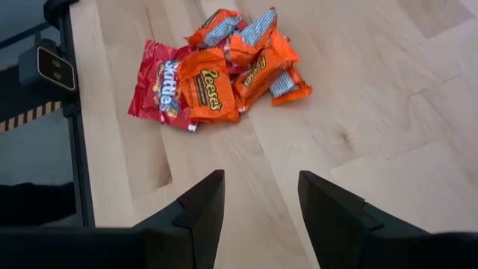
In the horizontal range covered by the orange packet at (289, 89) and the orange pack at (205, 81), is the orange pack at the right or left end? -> Left.
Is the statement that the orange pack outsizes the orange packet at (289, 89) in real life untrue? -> No.
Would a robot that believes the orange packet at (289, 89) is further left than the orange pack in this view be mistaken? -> Yes.
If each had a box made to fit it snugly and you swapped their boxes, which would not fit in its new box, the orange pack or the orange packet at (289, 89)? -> The orange pack.
